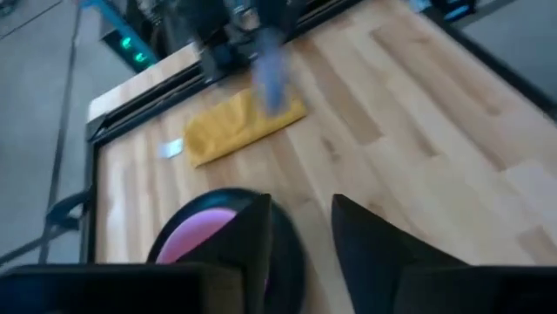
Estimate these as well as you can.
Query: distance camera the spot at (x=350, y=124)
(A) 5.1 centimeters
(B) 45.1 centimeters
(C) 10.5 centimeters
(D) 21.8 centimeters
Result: B
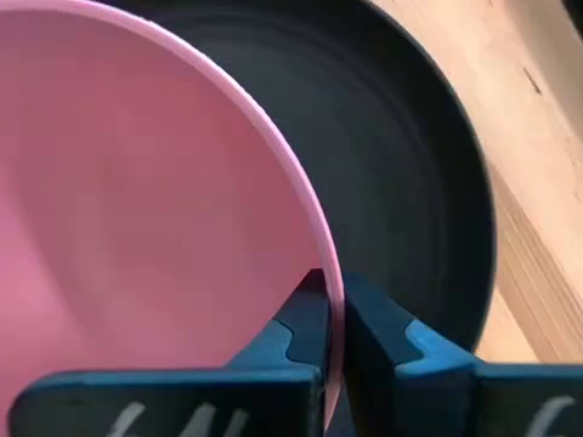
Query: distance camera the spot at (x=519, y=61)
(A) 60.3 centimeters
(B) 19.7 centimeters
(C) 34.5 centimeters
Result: B
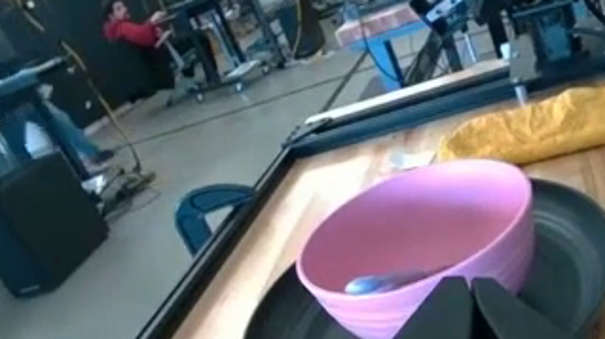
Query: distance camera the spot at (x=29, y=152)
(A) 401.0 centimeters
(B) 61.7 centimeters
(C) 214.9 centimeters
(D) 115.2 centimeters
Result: A
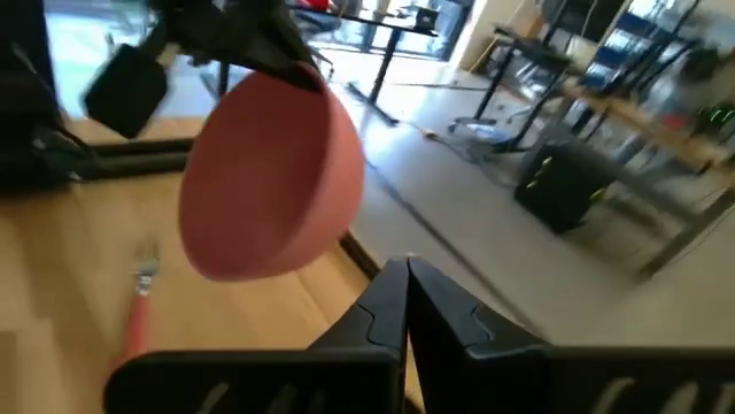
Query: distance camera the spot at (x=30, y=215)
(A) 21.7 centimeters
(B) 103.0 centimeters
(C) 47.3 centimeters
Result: C
